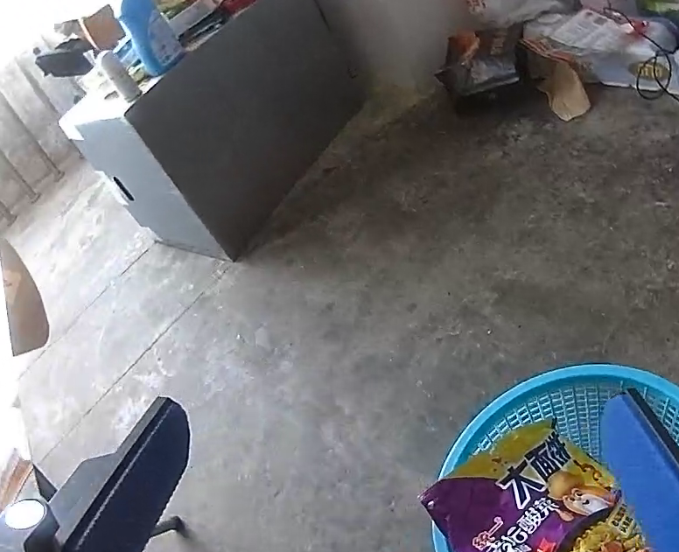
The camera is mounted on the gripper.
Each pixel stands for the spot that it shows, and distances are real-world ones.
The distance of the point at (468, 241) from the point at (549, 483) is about 548 millimetres.
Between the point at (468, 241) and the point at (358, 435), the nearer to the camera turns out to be the point at (358, 435).
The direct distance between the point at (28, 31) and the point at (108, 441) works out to 1829 millimetres.
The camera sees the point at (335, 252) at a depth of 1036 millimetres.
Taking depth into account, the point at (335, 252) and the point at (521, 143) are 432 millimetres apart.
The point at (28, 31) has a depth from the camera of 1842 millimetres.
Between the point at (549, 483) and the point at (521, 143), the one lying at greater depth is the point at (521, 143).
